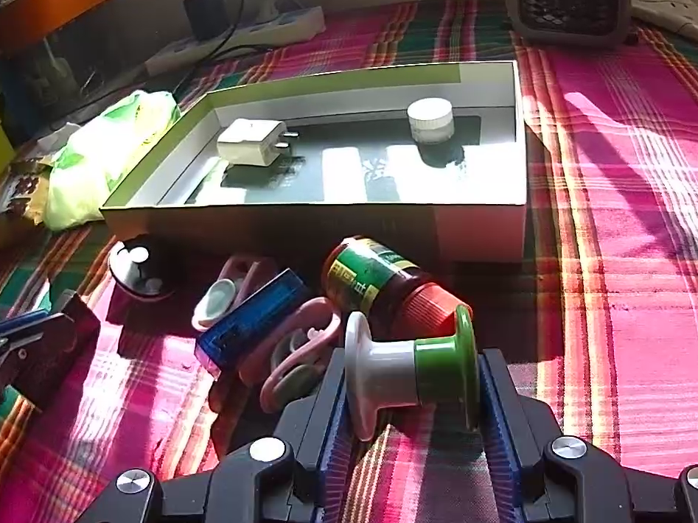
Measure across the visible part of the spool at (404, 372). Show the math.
True span ≈ 3.0 cm
Endpoints: (346, 377), (476, 367)
Span in pixels = √((476 − 346)² + (377 − 367)²) = 130 px
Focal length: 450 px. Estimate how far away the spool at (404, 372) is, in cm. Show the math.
Distance = focal length × true span ÷ span in pixels = 450 × 3.0 ÷ 130 = 10.4 cm
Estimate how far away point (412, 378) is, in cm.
10.2
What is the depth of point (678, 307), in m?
0.170
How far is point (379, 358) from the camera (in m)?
0.103
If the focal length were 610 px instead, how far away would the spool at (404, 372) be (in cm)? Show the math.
Distance = focal length × true span ÷ span in pixels = 610 × 3.0 ÷ 130 = 14.1 cm
